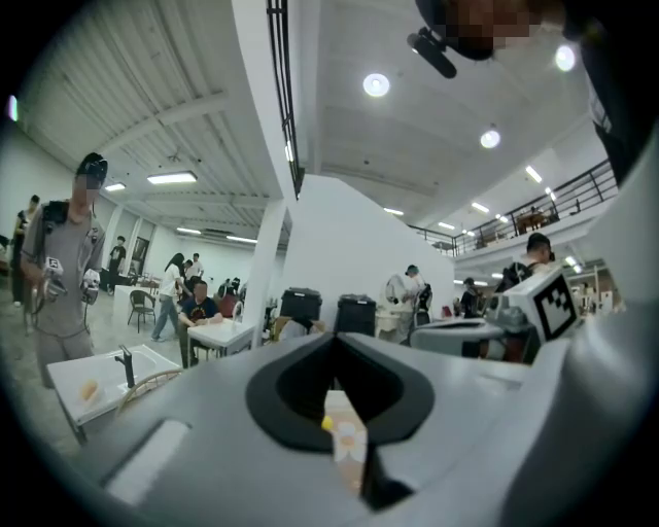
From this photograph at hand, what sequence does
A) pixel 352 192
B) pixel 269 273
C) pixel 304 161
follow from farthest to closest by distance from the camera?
1. pixel 304 161
2. pixel 352 192
3. pixel 269 273

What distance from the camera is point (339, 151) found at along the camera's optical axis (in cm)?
497.9

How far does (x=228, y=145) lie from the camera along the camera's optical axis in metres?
1.458

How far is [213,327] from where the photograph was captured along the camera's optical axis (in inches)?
52.97

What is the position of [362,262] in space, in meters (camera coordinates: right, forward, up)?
(0.657, 3.045, -0.145)

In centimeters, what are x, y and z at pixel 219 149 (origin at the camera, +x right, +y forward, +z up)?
(-140.9, 149.6, 135.8)

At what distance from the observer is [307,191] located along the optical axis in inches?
129.49

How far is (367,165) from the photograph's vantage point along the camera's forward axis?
5.384 m

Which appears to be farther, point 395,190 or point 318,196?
point 395,190

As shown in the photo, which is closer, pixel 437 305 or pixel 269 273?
pixel 269 273

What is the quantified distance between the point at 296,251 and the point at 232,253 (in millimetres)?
2897

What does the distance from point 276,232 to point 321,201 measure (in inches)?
60.60

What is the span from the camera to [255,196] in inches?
103.29

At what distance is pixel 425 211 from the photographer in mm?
7196

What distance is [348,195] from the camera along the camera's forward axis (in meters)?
3.381

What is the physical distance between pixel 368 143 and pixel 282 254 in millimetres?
4725

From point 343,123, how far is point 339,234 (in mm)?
3655
